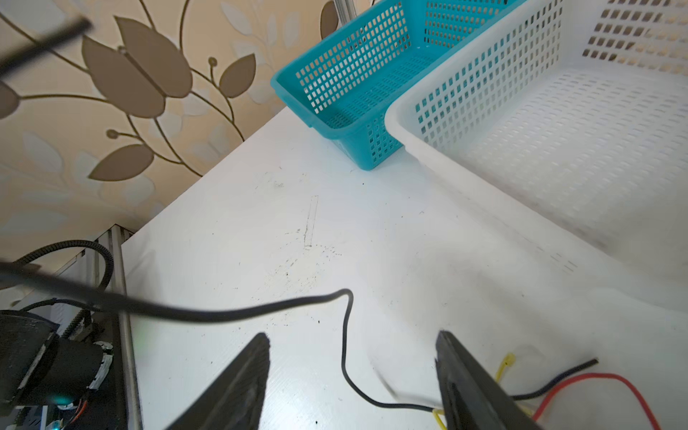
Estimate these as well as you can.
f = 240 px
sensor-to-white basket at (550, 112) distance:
31.9 centimetres
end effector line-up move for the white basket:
Right by 26.6 centimetres, then up by 5.0 centimetres
